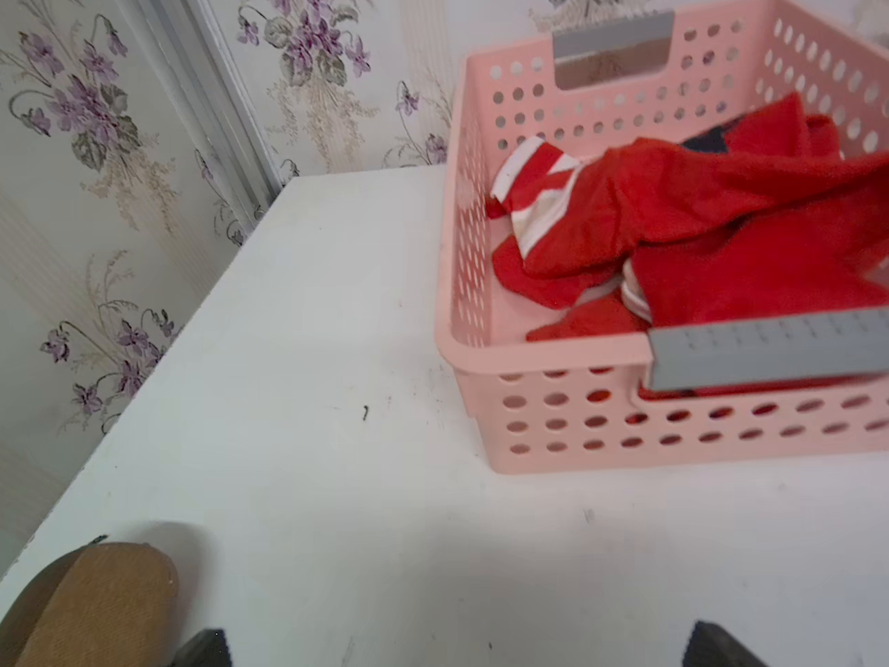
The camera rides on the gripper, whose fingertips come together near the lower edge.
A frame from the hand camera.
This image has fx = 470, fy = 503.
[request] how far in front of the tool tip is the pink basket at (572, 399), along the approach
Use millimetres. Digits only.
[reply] 79
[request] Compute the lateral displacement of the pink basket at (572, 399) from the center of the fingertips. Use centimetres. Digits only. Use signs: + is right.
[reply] 3.9
